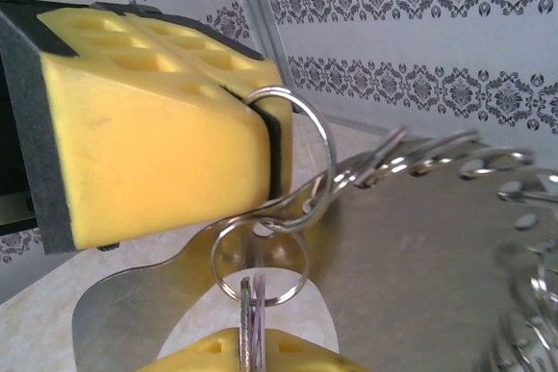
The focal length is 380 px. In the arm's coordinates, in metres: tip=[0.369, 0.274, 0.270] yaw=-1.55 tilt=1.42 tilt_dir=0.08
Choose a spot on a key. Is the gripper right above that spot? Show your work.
Key: at (257, 324)
Spot straight below the gripper: (252, 350)
Gap right in the image: about 0.008 m
Gap up in the image: about -0.008 m (as if seen from straight overhead; perspective puts the point's pixel above the landing spot)
Image right, in the arm's axes = (cos(yaw), sin(yaw)) = (cos(-1.55), sin(-1.55)) = (0.021, -1.000)
Image up, in the arm's axes = (-sin(yaw), cos(yaw)) = (1.000, 0.021)
Move = gap right * image right + gap up * image up = 0.008 * (0.021, -1.000) + (-0.008) * (1.000, 0.021) = (-0.008, -0.008) m
Goal = tip + move = (0.369, 0.274) + (-0.008, -0.008) = (0.361, 0.266) m
Distance to move = sqrt((-0.008)^2 + (-0.008)^2) = 0.011 m
Lined up (within 0.02 m)? 0.011 < 0.02, so yes
